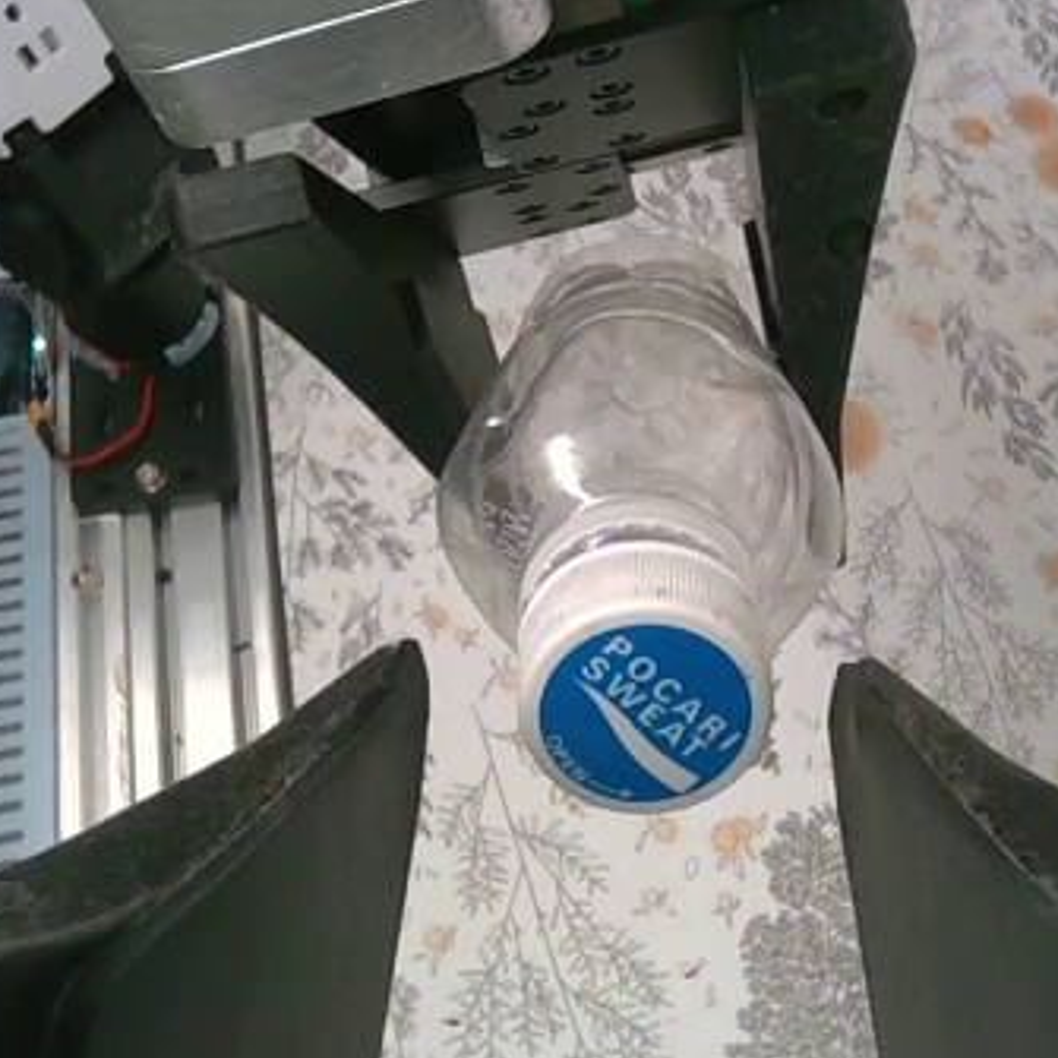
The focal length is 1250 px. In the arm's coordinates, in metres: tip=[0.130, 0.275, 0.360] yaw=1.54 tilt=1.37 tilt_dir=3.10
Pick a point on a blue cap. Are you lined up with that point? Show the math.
Blue cap: pixel (642, 702)
Going straight down, the gripper lands at: (626, 682)
Gap right in the image ≈ 0.001 m
Gap up in the image ≈ -0.006 m
Image right, in the arm's axes = (cos(yaw), sin(yaw)) = (cos(1.54), sin(1.54)) = (0.031, 1.000)
Image up, in the arm's axes = (-sin(yaw), cos(yaw)) = (-1.000, 0.031)
Move = gap right × image right + gap up × image up = 0.001 × (0.031, 1.000) + (-0.006) × (-1.000, 0.031) = (0.006, 0.001) m
New position = tip + move = (0.130, 0.275) + (0.006, 0.001) = (0.136, 0.276) m
Distance to move = √(0.006² + 0.001²) = 0.006 m
Lined up (within 0.02 m)? 0.006 < 0.02, so yes
